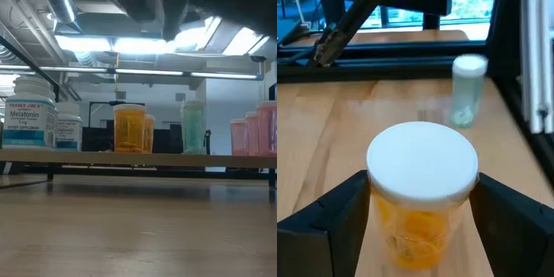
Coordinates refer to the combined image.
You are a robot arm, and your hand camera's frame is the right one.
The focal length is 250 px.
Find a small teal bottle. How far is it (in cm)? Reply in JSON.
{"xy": [466, 91], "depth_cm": 21.6}
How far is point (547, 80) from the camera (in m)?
0.229
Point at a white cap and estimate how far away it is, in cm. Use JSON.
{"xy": [421, 163], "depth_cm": 9.8}
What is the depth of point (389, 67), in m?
0.304
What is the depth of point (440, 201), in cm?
8.9
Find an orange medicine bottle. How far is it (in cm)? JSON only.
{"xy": [419, 201], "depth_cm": 8.9}
